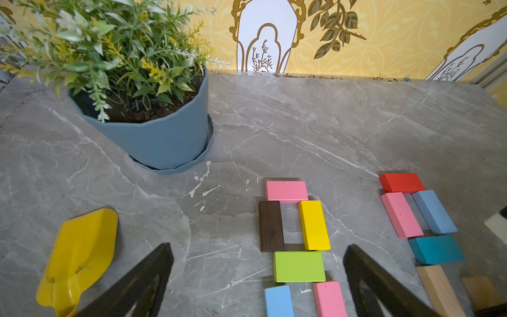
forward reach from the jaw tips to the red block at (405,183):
0.177 m
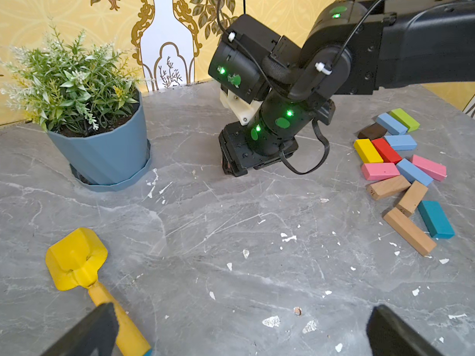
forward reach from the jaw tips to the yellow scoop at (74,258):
0.187 m
